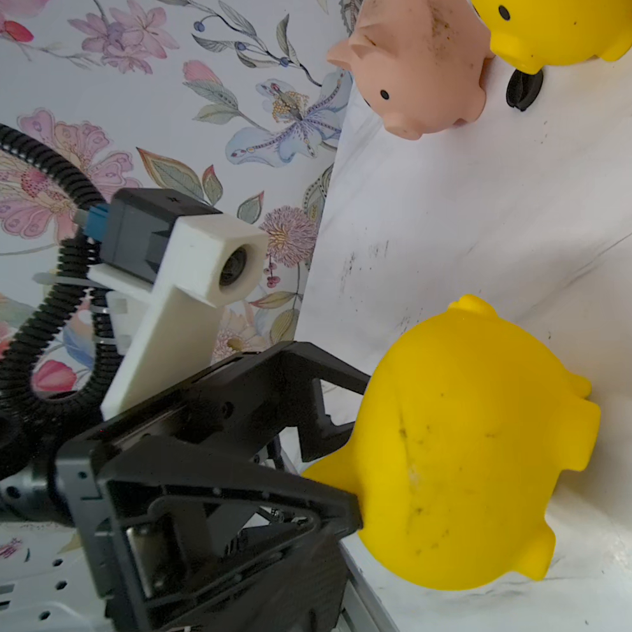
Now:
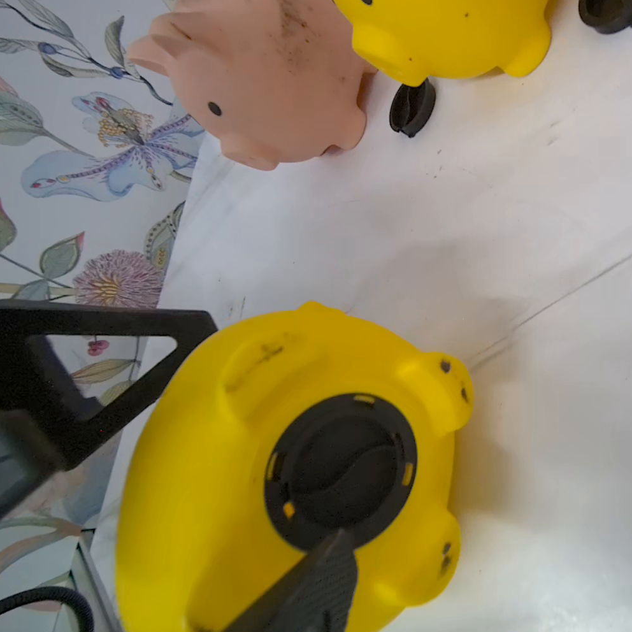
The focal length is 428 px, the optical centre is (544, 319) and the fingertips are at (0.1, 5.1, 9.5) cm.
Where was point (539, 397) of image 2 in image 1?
[615, 302]
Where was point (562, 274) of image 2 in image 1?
out of view
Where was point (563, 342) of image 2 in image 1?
out of view
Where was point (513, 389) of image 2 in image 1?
[597, 297]
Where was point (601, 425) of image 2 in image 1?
out of view
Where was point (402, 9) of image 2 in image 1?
[530, 22]
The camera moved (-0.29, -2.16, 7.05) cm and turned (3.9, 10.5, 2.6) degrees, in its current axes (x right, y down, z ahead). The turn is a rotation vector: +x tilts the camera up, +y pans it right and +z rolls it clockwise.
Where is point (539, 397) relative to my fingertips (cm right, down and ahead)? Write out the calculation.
Match in image 1: (615, 302)
Lens distortion: small, but non-square pixels can throw off triangulation
Depth by eye ≈ 16.8 cm
Right of the camera ≈ -0.2 cm
Down from the camera ≈ 2.8 cm
From the fingertips = (right, down, depth) - fingertips = (-0.2, 2.8, 16.8) - (0.1, 5.1, 9.5) = (-0.3, -2.3, 7.3) cm
Between the fingers? no
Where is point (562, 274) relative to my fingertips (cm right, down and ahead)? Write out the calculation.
Match in image 1: out of view, so can't triangulate
Depth by eye ≈ 17.3 cm
Right of the camera = (x - centre x) × depth / focal length = (562 - 544) × 17.3 / 428 = 0.7 cm
Down from the camera = (y - centre y) × depth / focal length = (274 - 319) × 17.3 / 428 = -1.8 cm
From the fingertips = (right, down, depth) - fingertips = (0.7, -1.8, 17.3) - (0.1, 5.1, 9.5) = (0.6, -6.9, 7.8) cm
Between the fingers? no
